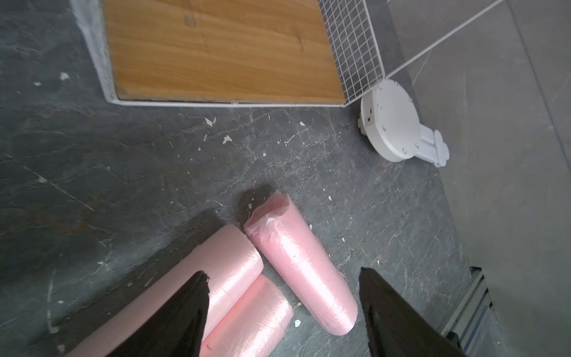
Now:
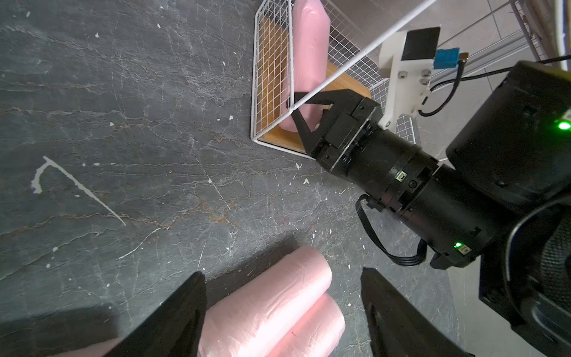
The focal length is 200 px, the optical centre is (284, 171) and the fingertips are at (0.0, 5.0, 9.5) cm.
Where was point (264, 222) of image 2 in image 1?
[162, 210]
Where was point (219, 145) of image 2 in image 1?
[48, 123]
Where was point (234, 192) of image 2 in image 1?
[95, 184]
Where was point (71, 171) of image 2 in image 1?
out of view
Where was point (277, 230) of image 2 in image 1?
[186, 215]
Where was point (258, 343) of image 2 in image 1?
out of view
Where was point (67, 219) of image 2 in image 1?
out of view
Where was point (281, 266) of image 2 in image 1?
[188, 262]
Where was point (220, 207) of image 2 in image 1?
[72, 211]
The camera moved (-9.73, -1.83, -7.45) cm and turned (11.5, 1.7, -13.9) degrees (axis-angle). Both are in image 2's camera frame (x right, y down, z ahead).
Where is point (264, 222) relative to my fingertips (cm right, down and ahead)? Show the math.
Same point in image 1: (162, 210)
Lens distortion: small
Without the rotation = (162, 210) rotated by (-11.5, -1.7, 13.9) degrees = (137, 220)
Disparity in x = 137 - 264 = -127 px
Pixels from centre = 137 - 284 = -147 px
Depth = (focal length * move right - pixels from centre * move ahead) / disparity = (200 * (-9.73) - (-147) * (-7.45)) / (-127) = (-1946 - 1095.15) / (-127) = -3041.15 / (-127) = 23.9 cm
Right of the camera ≈ -2.4 cm
Down from the camera ≈ 5.8 cm
Offset = (right, down, depth) - fingertips = (-2.4, 5.8, 23.9) - (0.0, 5.0, 9.5) = (-2.4, 0.8, 14.4) cm
Between the fingers? no
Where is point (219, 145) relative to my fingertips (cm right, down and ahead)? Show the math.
Same point in image 1: (48, 123)
Lens distortion: small
Without the rotation = (48, 123) rotated by (-11.5, -1.7, 13.9) degrees = (61, 108)
Disparity in x = 61 - 219 = -158 px
Pixels from centre = 61 - 284 = -223 px
Depth = (focal length * move right - pixels from centre * move ahead) / disparity = (200 * (-9.73) - (-223) * (-7.45)) / (-158) = (-1946 - 1661.35) / (-158) = -3607.35 / (-158) = 22.8 cm
Right of the camera ≈ -7.5 cm
Down from the camera ≈ -2.7 cm
Offset = (right, down, depth) - fingertips = (-7.5, -2.7, 22.8) - (0.0, 5.0, 9.5) = (-7.5, -7.7, 13.3) cm
Between the fingers? no
